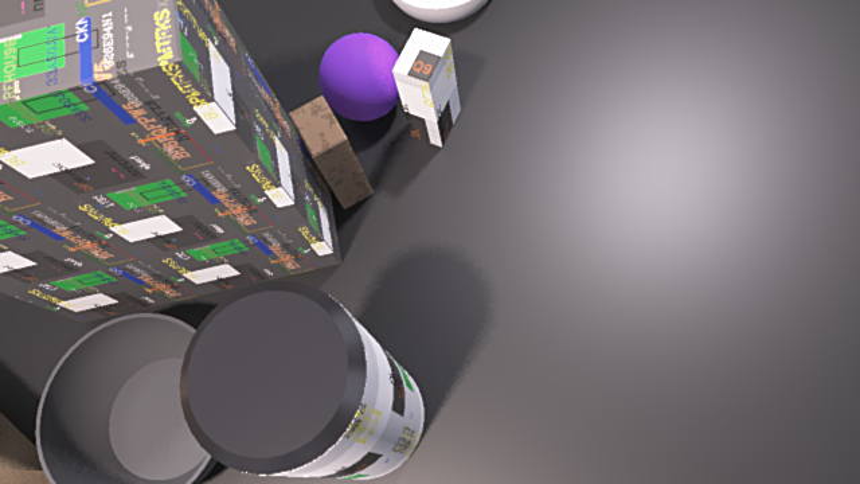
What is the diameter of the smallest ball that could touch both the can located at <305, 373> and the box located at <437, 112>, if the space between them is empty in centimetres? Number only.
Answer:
11.1
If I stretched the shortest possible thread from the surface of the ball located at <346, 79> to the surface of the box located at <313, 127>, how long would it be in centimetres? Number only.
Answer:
1.2
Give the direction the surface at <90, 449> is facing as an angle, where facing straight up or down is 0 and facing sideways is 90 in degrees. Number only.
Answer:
58
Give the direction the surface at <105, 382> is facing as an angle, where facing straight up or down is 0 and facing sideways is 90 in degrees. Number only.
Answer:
56
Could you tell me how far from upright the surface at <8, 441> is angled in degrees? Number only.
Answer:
0
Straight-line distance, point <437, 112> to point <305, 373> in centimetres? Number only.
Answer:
17.2
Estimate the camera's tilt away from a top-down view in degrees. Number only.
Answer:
21
